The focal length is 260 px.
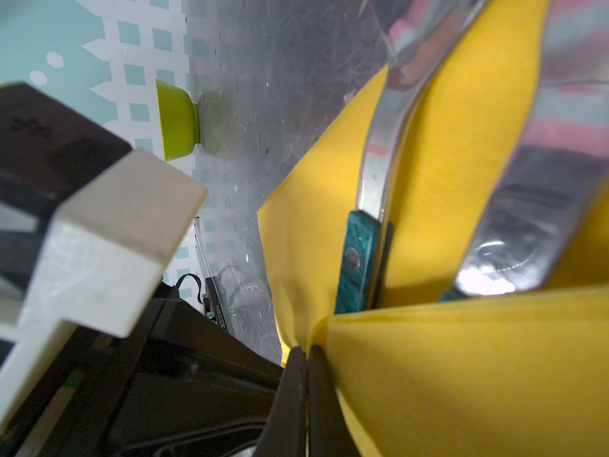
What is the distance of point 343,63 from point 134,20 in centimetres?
54.1

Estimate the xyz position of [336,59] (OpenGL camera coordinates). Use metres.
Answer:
(0.011, 0.055, -0.087)

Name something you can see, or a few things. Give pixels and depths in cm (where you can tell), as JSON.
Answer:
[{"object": "napkin", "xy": [502, 375]}, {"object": "teal handle", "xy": [356, 257], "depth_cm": 7.3}]

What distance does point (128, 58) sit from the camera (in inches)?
17.62

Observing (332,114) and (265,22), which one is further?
(265,22)

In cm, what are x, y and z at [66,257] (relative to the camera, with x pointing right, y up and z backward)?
(-4.5, -0.5, -4.9)

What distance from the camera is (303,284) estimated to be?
0.411 ft

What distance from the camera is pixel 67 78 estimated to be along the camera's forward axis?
0.422 metres

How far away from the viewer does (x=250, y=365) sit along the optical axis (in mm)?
116

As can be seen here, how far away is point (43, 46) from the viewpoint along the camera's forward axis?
0.396 meters

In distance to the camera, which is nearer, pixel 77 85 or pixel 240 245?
pixel 240 245

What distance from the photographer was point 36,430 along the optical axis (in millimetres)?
79

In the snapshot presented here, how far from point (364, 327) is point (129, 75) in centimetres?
58.2

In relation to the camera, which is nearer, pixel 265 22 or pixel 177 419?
pixel 177 419

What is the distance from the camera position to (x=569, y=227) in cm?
3.6

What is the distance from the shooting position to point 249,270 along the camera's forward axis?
222 mm

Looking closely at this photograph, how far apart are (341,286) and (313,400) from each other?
0.030 meters

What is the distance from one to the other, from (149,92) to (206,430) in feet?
1.829
